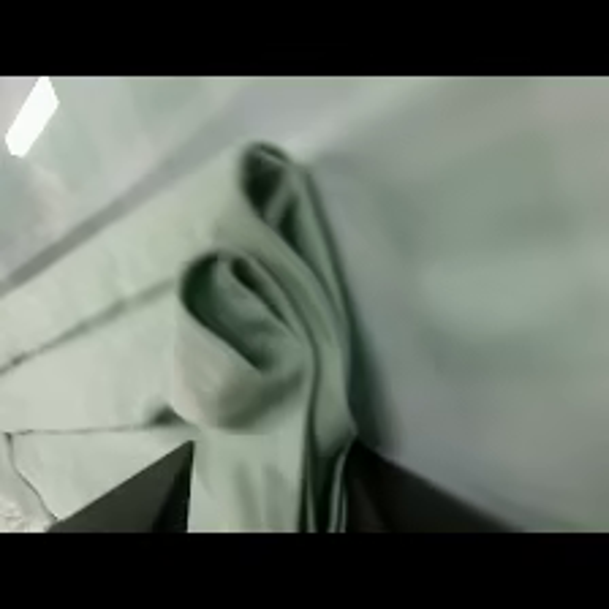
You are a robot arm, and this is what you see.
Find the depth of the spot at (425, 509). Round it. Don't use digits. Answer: fourteen centimetres
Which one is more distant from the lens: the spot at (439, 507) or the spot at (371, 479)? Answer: the spot at (371, 479)
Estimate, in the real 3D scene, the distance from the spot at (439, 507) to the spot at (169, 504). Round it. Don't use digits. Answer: seven centimetres
